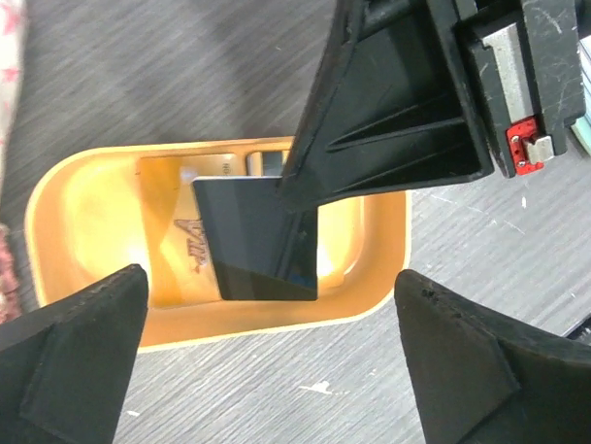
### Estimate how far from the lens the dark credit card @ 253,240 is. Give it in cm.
19.8

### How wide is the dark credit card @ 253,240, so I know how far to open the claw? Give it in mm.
52

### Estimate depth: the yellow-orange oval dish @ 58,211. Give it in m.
0.213

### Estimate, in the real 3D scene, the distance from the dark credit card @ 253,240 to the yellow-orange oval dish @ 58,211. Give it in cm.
10.3

